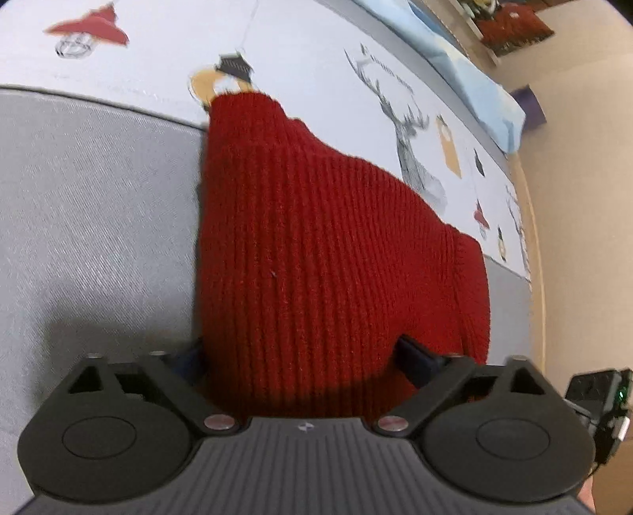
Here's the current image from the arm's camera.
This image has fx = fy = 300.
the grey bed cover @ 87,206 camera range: 118 mm
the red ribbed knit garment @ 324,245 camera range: 126 mm
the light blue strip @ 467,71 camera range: 601 mm
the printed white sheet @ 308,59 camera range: 247 mm
